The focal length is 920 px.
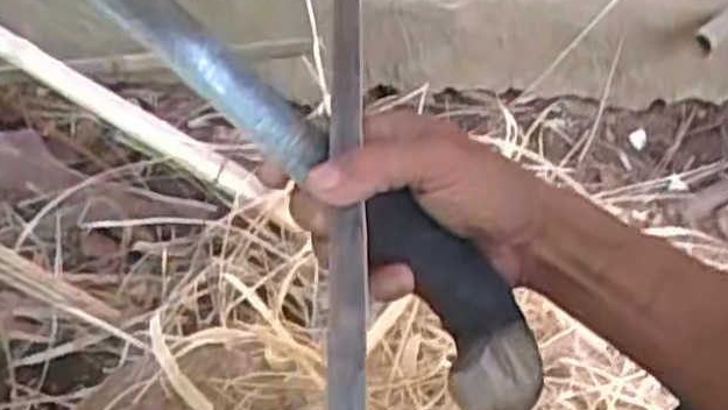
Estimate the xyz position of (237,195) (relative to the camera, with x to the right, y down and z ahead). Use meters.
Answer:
(-0.183, -0.015, 1.324)

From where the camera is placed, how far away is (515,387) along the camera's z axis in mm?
414

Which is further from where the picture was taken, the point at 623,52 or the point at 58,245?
the point at 623,52

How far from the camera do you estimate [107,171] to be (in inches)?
55.40

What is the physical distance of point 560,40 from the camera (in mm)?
1695

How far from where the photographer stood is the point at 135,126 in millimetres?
1361

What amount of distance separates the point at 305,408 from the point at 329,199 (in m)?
0.576

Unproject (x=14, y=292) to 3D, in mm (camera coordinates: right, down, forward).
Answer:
(-482, 121, 1284)

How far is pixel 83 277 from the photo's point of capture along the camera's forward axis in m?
1.327

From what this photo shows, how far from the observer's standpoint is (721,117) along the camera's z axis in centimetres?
169.1

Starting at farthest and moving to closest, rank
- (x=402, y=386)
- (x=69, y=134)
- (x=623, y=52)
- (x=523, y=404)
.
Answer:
(x=623, y=52) → (x=69, y=134) → (x=402, y=386) → (x=523, y=404)

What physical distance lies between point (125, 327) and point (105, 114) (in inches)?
12.77

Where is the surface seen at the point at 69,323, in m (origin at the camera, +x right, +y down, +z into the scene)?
(-0.399, 0.160, 1.260)

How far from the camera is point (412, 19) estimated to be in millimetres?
1669

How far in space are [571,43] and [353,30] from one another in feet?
3.875

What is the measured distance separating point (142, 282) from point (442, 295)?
3.284 feet

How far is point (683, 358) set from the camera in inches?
18.05

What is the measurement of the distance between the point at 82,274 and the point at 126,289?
7.0cm

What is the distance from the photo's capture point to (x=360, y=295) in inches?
15.43

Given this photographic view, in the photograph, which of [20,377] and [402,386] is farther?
[20,377]

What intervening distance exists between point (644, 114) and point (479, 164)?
53.75 inches

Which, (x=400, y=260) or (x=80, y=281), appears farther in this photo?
(x=80, y=281)

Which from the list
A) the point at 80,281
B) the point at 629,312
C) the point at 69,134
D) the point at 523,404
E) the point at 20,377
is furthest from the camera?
the point at 69,134
